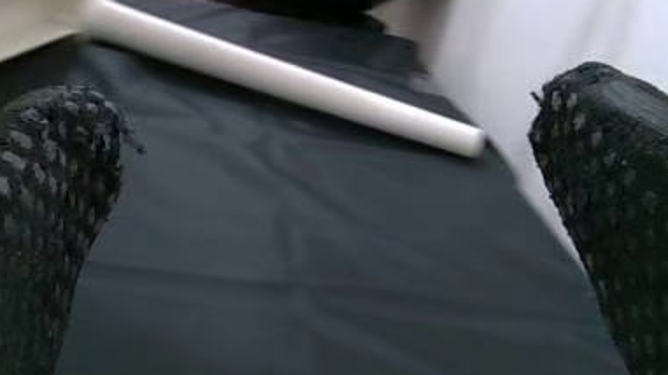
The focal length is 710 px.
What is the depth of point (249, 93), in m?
0.622
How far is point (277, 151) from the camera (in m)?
0.528
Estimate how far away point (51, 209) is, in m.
0.077
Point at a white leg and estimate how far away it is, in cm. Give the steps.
Pixel: (116, 23)
Endpoints: (84, 10), (480, 153)
Apparent span = √((480 − 84)² + (153 − 10)²) = 421 px
Real span ≈ 36.1 cm
Depth = focal length × real span ÷ apparent span = 710 × 36.1 ÷ 421 = 60.9 cm
